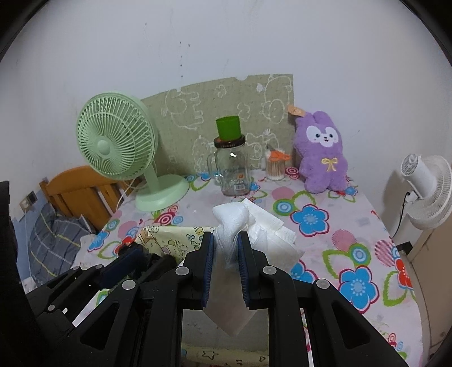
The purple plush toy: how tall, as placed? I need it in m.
~0.156 metres
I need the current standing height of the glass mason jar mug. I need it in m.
~0.132 metres
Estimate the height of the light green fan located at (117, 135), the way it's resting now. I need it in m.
~0.300 metres
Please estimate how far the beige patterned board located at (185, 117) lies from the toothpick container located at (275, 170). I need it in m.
~0.297 metres
